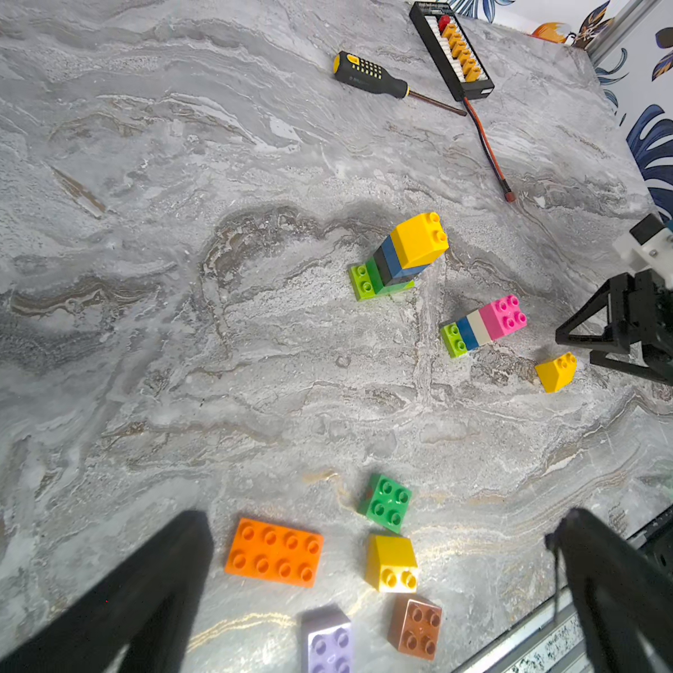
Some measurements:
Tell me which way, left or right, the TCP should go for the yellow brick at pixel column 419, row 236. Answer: right
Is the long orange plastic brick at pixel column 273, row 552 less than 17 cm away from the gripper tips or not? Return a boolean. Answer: false
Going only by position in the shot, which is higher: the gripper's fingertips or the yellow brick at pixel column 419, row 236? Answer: the yellow brick at pixel column 419, row 236
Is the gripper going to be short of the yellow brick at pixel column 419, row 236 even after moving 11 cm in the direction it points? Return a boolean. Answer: true
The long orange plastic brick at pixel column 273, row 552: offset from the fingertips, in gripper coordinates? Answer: left 8.0 cm, down 17.2 cm, forward 10.6 cm
